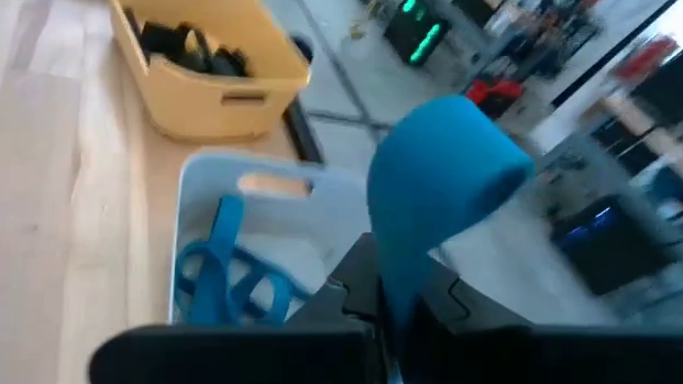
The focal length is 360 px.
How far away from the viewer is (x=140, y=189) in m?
0.274

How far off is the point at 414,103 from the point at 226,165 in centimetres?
264.5

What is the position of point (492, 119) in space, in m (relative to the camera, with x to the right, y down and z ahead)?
(1.362, -0.656, 3.228)

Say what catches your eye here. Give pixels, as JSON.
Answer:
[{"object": "matt blue rubber band", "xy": [437, 187]}, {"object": "yellow basket", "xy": [228, 76]}]

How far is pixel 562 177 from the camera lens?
2.717 meters

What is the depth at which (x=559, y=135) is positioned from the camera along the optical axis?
3.703 m

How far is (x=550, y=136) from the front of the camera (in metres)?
3.650

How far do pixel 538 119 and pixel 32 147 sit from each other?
4134mm

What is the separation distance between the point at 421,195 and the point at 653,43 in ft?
12.066

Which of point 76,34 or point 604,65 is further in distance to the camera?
point 604,65

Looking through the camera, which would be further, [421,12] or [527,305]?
[421,12]

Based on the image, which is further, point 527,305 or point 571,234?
point 571,234

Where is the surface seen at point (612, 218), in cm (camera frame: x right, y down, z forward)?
(165.3, 16.1, 216.9)

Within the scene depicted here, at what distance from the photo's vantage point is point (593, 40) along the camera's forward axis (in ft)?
9.831

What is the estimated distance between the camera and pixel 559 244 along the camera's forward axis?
7.775ft

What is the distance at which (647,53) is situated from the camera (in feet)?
8.880

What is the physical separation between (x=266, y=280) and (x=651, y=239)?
8.398ft

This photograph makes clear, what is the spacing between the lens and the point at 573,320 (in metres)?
1.948
